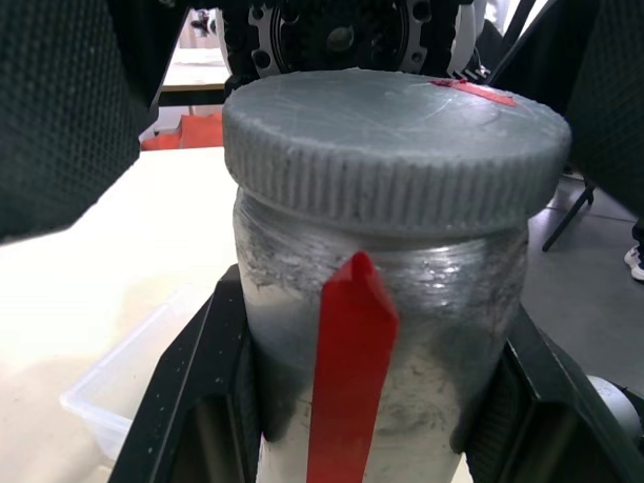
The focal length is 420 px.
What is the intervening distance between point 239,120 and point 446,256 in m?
0.033

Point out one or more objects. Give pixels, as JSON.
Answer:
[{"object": "jar", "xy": [376, 358]}, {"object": "lid", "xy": [397, 147]}, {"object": "box", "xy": [135, 380]}]

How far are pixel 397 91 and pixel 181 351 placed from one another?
0.055 metres

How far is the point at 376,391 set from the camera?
0.058 meters

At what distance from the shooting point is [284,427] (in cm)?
6.9

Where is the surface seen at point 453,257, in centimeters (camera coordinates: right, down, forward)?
(1.7, 0.2, 5.4)

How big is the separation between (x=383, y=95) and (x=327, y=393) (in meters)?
0.046

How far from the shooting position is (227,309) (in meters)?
0.070

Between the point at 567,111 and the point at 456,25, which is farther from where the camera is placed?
the point at 456,25

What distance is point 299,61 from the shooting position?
0.356 feet

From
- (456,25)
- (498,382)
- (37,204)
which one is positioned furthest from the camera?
(456,25)

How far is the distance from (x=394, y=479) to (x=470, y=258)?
41mm

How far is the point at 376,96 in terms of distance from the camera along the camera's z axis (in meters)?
0.066

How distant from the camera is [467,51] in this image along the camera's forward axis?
0.109m

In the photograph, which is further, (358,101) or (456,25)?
(456,25)

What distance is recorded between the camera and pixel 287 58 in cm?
10.8

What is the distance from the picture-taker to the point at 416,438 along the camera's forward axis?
0.209 feet

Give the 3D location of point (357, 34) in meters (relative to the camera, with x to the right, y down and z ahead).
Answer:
(0.009, -0.052, 0.103)
